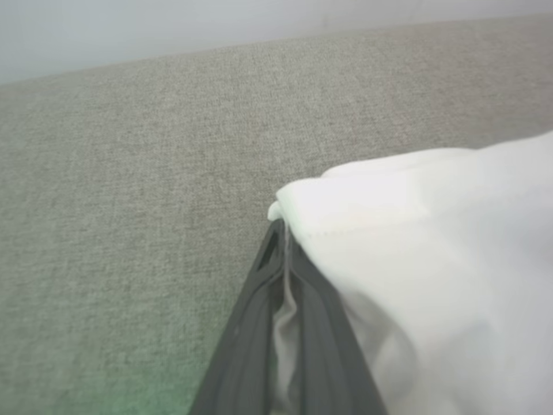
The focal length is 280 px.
[request] depth of the point at (173, 211)
[reply] ~11 cm.
[request] Checking: how far is the point at (55, 294) from the point at (423, 67)?
[reply] ~20 cm.
[request] Along the viewing direction, how far away is the point at (192, 333)?
[reply] ~9 cm.
[request] Out of the point at (512, 111) and the point at (88, 221), which one is the farther away?
[reply] The point at (512, 111).
[request] Range to the point at (88, 297)?
[reply] ~9 cm.
